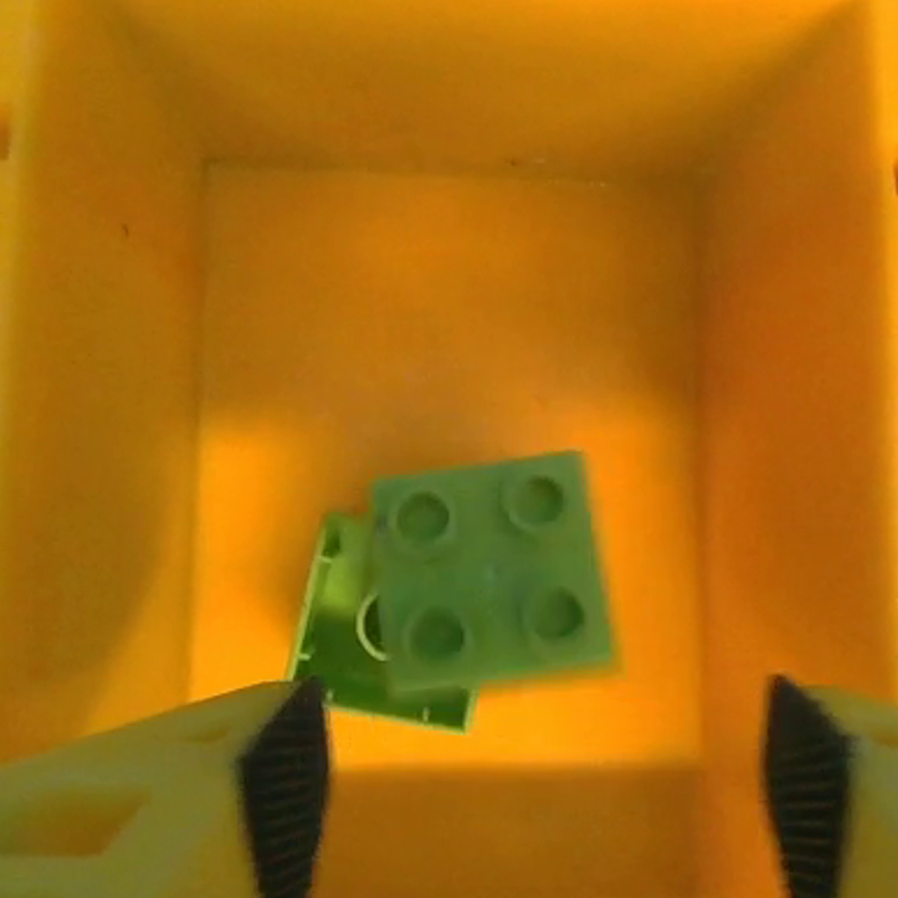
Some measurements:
Do I correct left or right to get aligned with the glossy orange-yellow bin at (x=47, y=308)? Use a full sentence.
Relative to the end effector, the glossy orange-yellow bin at (x=47, y=308) falls on the left.
What is the forward (approach-axis) distance from the jaw tips to the glossy orange-yellow bin at (x=47, y=308)? Report lengths in meters. Use a full sentence.
The approach depth from the fingertips to the glossy orange-yellow bin at (x=47, y=308) is about 0.031 metres.
